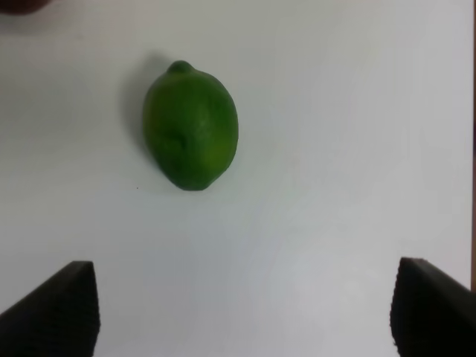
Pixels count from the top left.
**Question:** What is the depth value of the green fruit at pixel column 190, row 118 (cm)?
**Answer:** 28.6

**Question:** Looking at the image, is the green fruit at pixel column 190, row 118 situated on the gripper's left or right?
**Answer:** left

